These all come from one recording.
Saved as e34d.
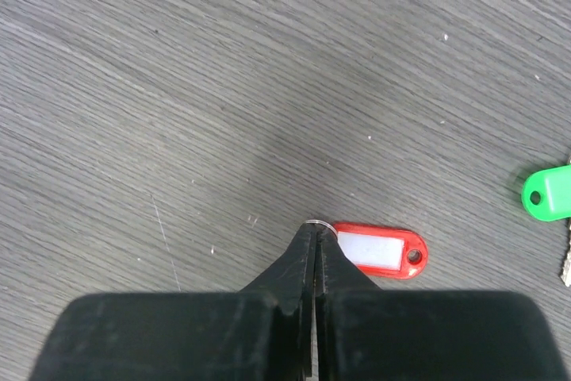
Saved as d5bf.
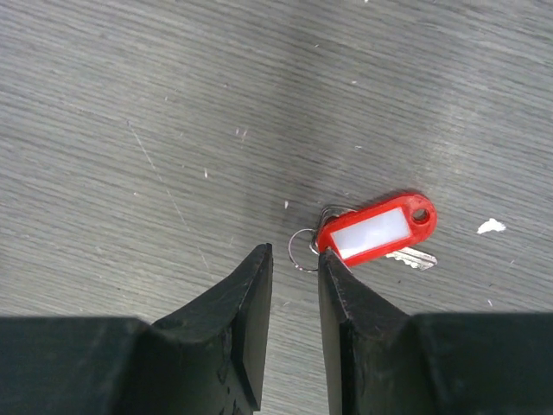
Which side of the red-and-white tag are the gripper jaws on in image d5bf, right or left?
left
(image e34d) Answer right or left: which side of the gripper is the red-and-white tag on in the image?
right
